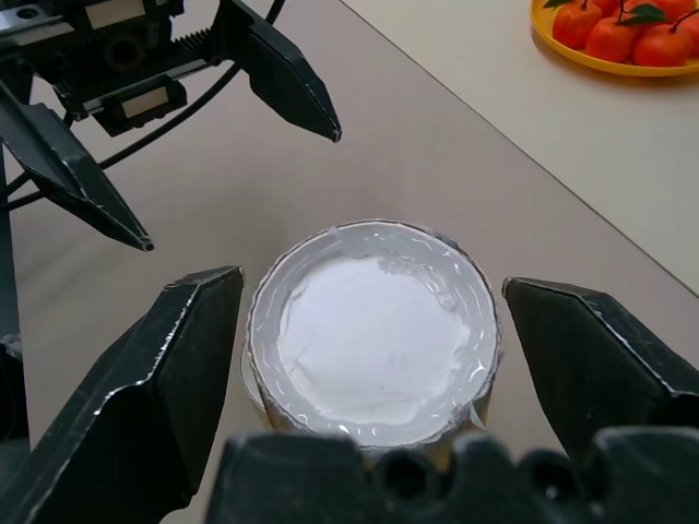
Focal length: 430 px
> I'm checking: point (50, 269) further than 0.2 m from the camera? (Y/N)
Y
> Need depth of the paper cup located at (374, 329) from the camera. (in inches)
~3 in
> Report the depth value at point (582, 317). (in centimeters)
~7 cm
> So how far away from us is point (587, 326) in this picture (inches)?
~3 in
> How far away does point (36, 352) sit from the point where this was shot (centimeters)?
~27 cm
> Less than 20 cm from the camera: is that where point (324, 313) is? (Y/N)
Y
